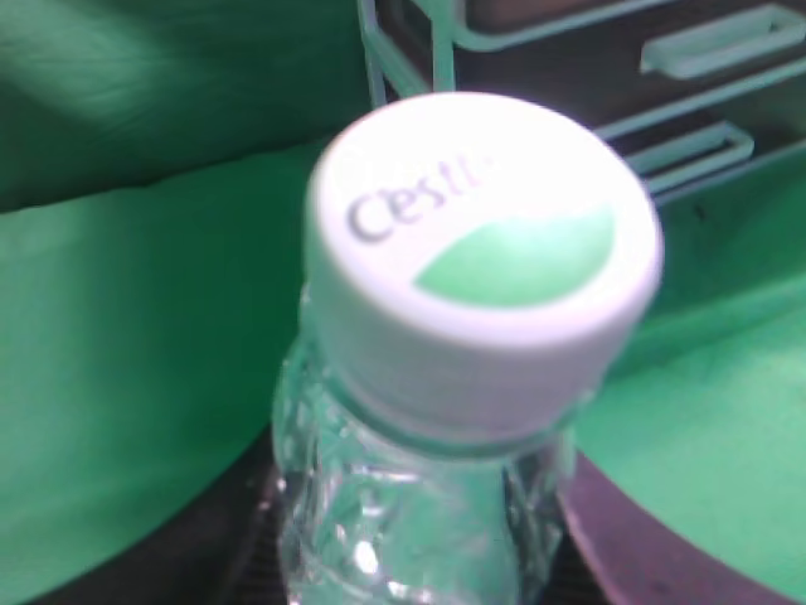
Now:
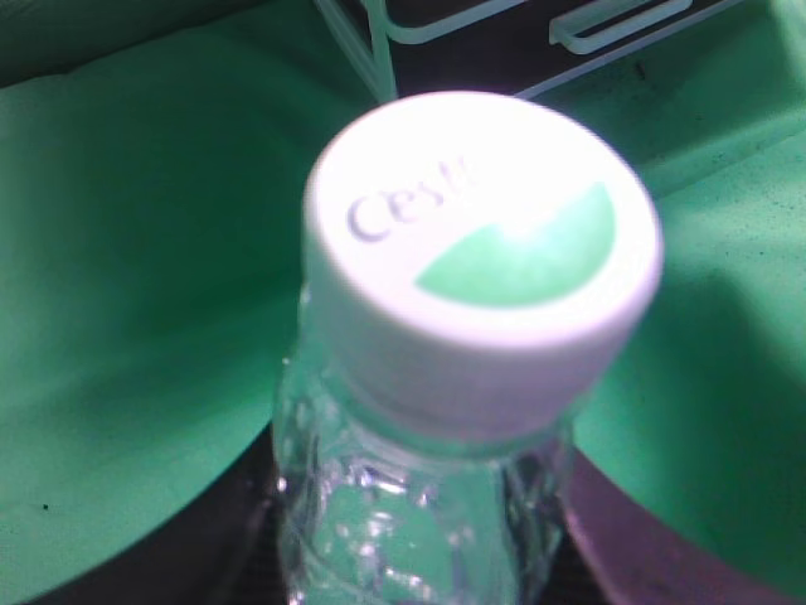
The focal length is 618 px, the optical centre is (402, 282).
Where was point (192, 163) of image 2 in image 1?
[254, 274]
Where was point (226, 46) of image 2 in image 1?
[296, 168]
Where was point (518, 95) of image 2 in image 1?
hidden
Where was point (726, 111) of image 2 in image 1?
[791, 255]
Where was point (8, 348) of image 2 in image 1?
[52, 449]
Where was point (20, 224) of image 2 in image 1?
[83, 324]
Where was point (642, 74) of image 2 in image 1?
[702, 216]
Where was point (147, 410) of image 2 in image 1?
hidden
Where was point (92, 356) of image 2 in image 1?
[135, 464]
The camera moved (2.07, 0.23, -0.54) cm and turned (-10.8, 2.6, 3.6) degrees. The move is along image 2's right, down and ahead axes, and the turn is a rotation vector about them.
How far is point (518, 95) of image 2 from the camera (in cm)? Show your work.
In image 1: hidden, so can't triangulate
Depth by eye ≈ 49.6 cm
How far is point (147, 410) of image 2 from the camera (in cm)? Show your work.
In image 1: hidden, so can't triangulate
Depth by eye ≈ 39.2 cm
